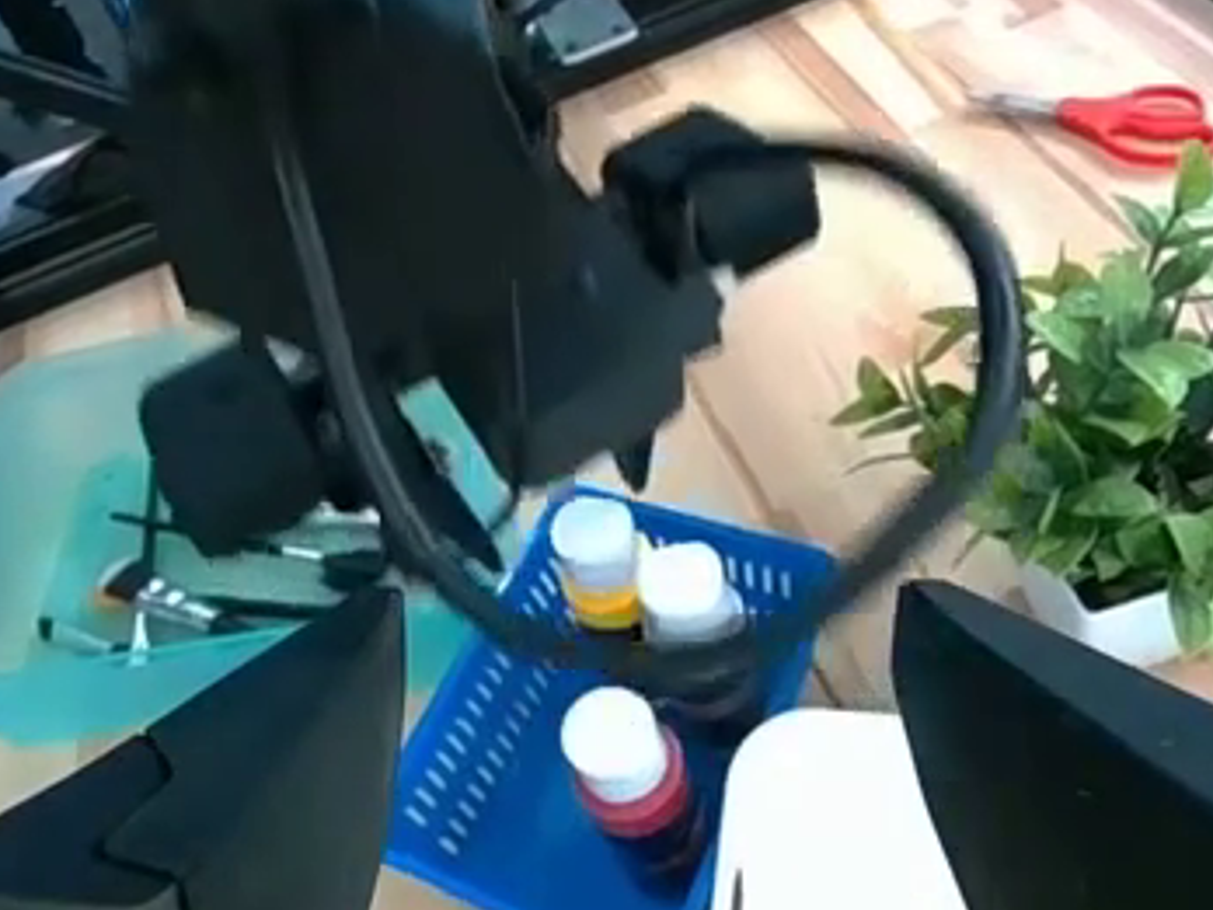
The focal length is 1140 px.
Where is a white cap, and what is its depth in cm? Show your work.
Position in the image: (611, 726)
Endpoints: (590, 696), (640, 796)
Size in the image = √((640 − 590)² + (796 − 696)²) = 112 px
Actual size ≈ 3.1 cm
Depth = focal length × actual size ÷ size in the image = 1140 × 3.1 ÷ 112 = 31.6 cm
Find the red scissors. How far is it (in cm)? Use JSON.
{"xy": [1152, 116], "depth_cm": 55.7}
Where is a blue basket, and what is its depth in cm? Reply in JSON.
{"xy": [493, 838], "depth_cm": 41.4}
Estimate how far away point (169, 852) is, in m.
0.060
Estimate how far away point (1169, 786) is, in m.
0.072
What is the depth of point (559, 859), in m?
0.404
